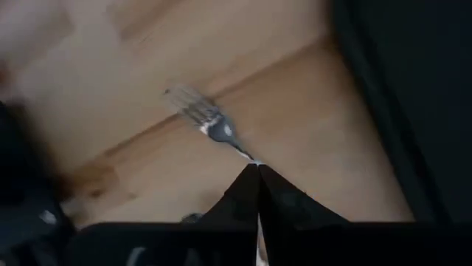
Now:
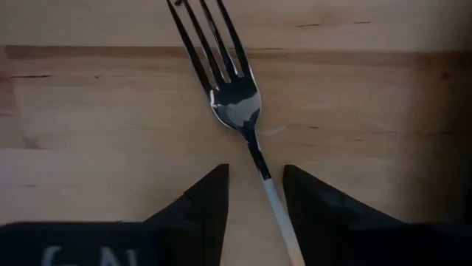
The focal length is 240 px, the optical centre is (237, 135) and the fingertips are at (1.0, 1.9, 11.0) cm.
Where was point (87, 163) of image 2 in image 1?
[162, 195]
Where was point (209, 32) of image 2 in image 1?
[187, 98]
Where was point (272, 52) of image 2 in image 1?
[223, 91]
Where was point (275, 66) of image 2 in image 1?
[229, 97]
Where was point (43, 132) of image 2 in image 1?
[136, 187]
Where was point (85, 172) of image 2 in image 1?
[163, 201]
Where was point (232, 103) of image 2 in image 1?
[215, 129]
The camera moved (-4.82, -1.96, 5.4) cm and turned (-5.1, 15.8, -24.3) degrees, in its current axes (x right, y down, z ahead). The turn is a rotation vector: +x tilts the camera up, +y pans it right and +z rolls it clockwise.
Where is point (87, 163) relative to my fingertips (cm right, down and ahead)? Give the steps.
Same point in image 1: (162, 195)
Lens distortion: small
With the camera's turn undone = (162, 195) rotated by (5.1, -15.8, 24.3) degrees = (67, 125)
Disparity in y = 125 - 163 = -38 px
Pixels from centre = 125 - 135 = -10 px
Depth = (focal length * move down - pixels from centre * move ahead) / disparity = (240 * (-1.96) - (-10) * 5.4) / (-38) = (-470.4 - (-54)) / (-38) = -416.4 / (-38) = 11.0 cm
Right of the camera = (x - centre x) * depth / focal length = (87 - 237) * 11.0 / 240 = -6.9 cm
Down from the camera = (y - centre y) * depth / focal length = (163 - 135) * 11.0 / 240 = 1.3 cm
Offset = (right, down, depth) - fingertips = (-6.9, 1.3, 11.0) - (1.0, 1.9, 11.0) = (-7.9, -0.6, 0.0) cm
Between the fingers? no
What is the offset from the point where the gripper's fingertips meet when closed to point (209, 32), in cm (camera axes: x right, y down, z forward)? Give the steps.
Same point in image 1: (187, 98)
Lens distortion: small
With the camera's turn undone = (187, 98) rotated by (5.1, -15.8, 24.3) degrees = (140, 37)
Disparity in x = 140 - 209 = -69 px
Pixels from centre = 140 - 237 = -97 px
Depth = (focal length * move right - pixels from centre * move ahead) / disparity = (240 * (-4.82) - (-97) * 5.4) / (-69) = (-1156.8 - (-523.8)) / (-69) = -633 / (-69) = 9.2 cm
Right of the camera = (x - centre x) * depth / focal length = (209 - 237) * 9.2 / 240 = -1.1 cm
Down from the camera = (y - centre y) * depth / focal length = (32 - 135) * 9.2 / 240 = -3.9 cm
Offset = (right, down, depth) - fingertips = (-1.1, -3.9, 9.2) - (1.0, 1.9, 11.0) = (-2.1, -5.8, -1.8) cm
Between the fingers? no
